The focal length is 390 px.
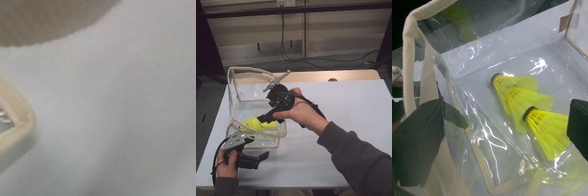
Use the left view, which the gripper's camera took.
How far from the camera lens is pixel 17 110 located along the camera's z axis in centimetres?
16.8

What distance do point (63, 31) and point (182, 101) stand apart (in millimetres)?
153

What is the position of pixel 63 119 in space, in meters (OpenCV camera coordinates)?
(-0.017, 0.010, 0.186)

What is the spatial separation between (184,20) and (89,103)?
0.12 metres

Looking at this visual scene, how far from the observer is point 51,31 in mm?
75

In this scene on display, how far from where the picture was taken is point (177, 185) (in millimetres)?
184

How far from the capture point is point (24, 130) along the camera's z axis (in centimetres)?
16.2

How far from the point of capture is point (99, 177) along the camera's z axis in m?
0.17

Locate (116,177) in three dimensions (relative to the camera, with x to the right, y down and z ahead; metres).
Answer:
(0.006, 0.034, 0.175)

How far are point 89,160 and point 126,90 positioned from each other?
0.05m

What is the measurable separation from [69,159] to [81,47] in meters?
0.08

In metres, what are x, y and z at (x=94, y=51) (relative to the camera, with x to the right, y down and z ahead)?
(-0.003, -0.027, 0.228)

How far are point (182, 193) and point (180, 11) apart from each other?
0.481 ft

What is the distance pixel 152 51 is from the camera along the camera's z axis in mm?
245

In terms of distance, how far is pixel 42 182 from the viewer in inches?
6.25

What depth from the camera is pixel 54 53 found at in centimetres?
21.6

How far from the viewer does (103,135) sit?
0.19m
